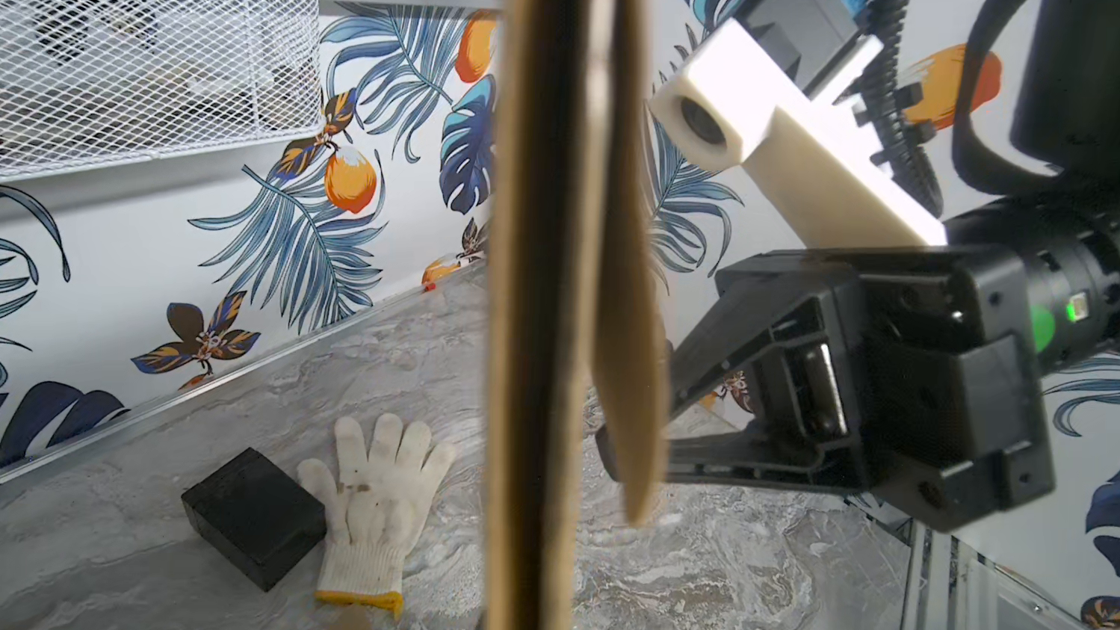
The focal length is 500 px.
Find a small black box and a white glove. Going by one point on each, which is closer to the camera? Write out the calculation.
Small black box: at (255, 515), depth ~ 43.9 cm
White glove: at (379, 496), depth ~ 51.9 cm
Comparison: 43.9 < 51.9
Closer to the camera: small black box
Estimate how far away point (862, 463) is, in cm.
16.6
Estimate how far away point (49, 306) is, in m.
0.437
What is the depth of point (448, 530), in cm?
51.2
